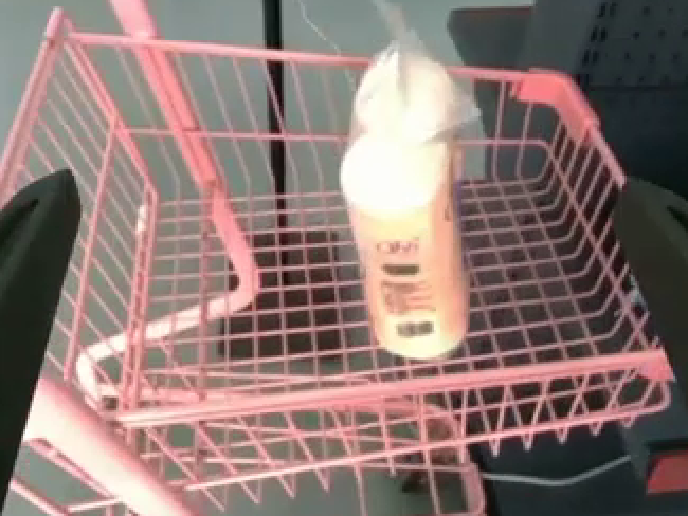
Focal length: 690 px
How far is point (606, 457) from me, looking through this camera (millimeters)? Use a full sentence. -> The z-distance from the camera to point (606, 457) is 1050mm.
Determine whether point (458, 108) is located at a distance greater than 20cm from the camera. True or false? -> true
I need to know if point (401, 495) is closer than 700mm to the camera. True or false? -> false
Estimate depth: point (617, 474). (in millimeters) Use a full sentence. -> Point (617, 474) lies at roughly 1035mm from the camera.
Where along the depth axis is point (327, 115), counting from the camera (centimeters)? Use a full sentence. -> The depth of point (327, 115) is 170.6cm.
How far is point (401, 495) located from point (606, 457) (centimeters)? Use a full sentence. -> A string stretched from point (401, 495) to point (606, 457) would measure 30.1cm.
